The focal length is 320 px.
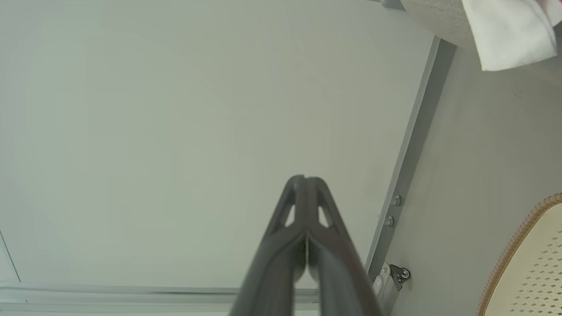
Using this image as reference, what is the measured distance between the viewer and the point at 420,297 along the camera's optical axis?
0.875 meters

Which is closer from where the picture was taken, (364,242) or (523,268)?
(523,268)

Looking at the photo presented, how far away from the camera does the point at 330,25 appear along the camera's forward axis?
29.51 inches

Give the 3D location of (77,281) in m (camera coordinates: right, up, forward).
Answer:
(-0.667, -0.409, 1.060)

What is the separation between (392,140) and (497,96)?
0.963ft

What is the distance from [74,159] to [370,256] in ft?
3.121

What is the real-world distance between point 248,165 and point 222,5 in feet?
1.351

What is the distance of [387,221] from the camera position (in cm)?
106.8

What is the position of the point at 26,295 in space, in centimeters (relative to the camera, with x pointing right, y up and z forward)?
(-76.8, -41.6, 96.5)

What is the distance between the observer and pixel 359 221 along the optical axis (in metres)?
1.017

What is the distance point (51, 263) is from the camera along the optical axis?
3.358 ft

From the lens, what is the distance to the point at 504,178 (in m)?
0.613

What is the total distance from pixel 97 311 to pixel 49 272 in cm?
24.1

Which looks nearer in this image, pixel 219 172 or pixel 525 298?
pixel 525 298

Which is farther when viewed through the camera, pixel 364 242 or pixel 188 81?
pixel 364 242

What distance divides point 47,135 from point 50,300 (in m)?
0.508

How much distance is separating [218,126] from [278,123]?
0.518 ft

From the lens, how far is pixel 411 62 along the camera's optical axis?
79.4 cm

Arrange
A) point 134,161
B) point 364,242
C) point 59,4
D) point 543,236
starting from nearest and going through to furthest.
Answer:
1. point 543,236
2. point 59,4
3. point 134,161
4. point 364,242

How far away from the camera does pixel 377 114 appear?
854mm

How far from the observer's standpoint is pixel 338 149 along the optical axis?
35.30 inches

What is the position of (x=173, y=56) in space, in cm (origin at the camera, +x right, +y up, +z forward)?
(-25.5, 24.0, 76.7)

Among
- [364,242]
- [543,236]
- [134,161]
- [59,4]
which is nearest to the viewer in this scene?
[543,236]
